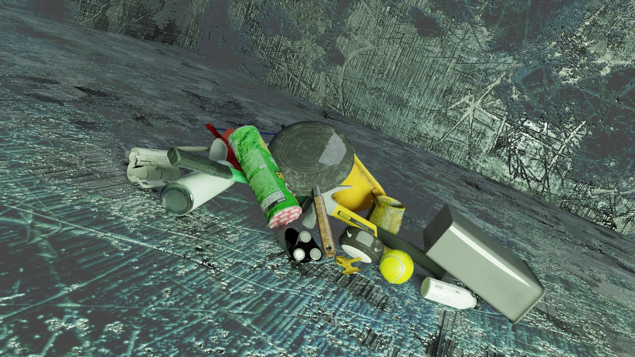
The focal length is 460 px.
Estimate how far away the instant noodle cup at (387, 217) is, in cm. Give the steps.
Opposite edges: (370, 207), (401, 222)
Actual span across the line of sight ~ 7.9 cm
Apparent span = sqrt((401 - 370)**2 + (222 - 207)**2) = 34 px
Distance = focal length * actual span / apparent span = 460 * 7.9 / 34 = 106.9 cm
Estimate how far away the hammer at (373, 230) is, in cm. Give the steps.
Opposite edges: (313, 193), (446, 271)
Actual span across the line of sight ~ 33.3 cm
Apparent span = sqrt((446 - 313)**2 + (271 - 193)**2) = 154 px
Distance = focal length * actual span / apparent span = 460 * 33.3 / 154 = 99.5 cm
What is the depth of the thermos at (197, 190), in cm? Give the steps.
Opposite edges: (169, 213), (224, 178)
Actual span across the line of sight ~ 13.2 cm
Apparent span = sqrt((224 - 169)**2 + (213 - 178)**2) = 65 px
Distance = focal length * actual span / apparent span = 460 * 13.2 / 65 = 93.4 cm
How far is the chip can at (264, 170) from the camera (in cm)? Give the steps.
Opposite edges: (241, 126), (287, 224)
Actual span across the line of sight ~ 22.2 cm
Apparent span = sqrt((287 - 241)**2 + (224 - 126)**2) = 108 px
Distance = focal length * actual span / apparent span = 460 * 22.2 / 108 = 94.6 cm
